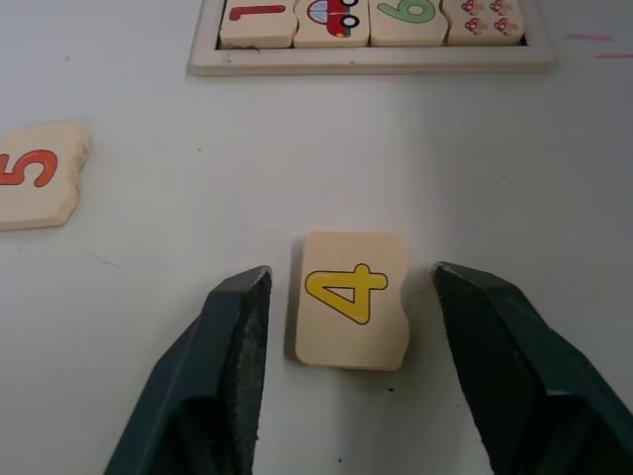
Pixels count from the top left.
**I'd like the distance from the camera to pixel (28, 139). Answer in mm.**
123 millimetres

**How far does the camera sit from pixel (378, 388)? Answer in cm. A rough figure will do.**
9 centimetres

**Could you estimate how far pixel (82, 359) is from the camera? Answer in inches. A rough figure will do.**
4 inches

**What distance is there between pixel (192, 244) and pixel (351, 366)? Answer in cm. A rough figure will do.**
5 centimetres

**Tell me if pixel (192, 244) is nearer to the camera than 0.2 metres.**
yep

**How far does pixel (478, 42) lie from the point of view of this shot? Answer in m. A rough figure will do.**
0.14 metres

